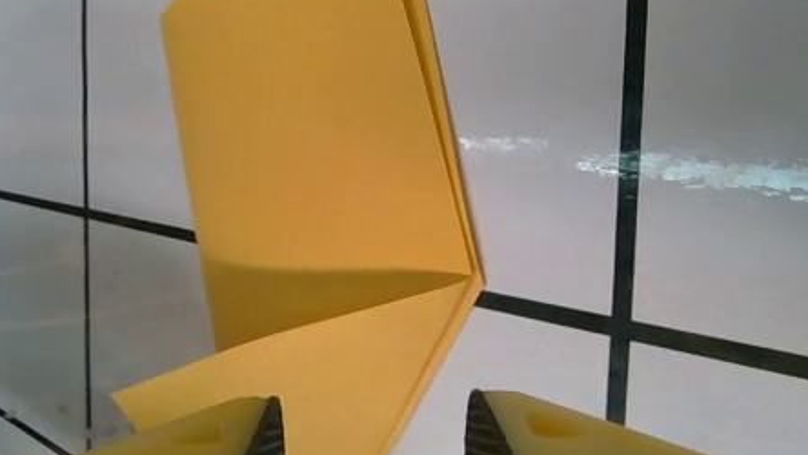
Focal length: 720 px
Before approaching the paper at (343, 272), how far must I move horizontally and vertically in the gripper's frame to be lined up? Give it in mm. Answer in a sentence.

Move the gripper 7 mm to the left and 35 mm down.

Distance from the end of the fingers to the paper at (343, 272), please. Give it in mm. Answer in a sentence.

The Euclidean distance from the gripper fingertips to the paper is 92 mm.

